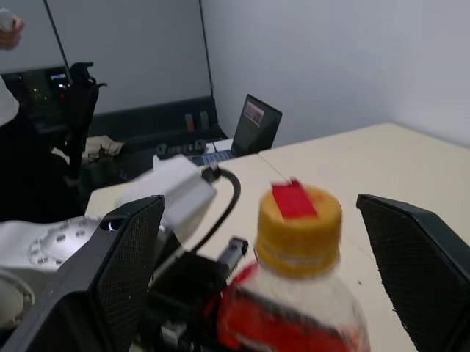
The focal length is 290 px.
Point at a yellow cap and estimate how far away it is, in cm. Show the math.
Location: (297, 246)
Opposite edges: (259, 225), (340, 235)
Size in pixels = √((340 − 259)² + (235 − 225)²) = 82 px
Real size ≈ 2.6 cm
Distance = focal length × real size ÷ size in pixels = 290 × 2.6 ÷ 82 = 9.2 cm
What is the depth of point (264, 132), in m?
0.91
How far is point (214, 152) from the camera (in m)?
1.09
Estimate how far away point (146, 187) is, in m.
0.13
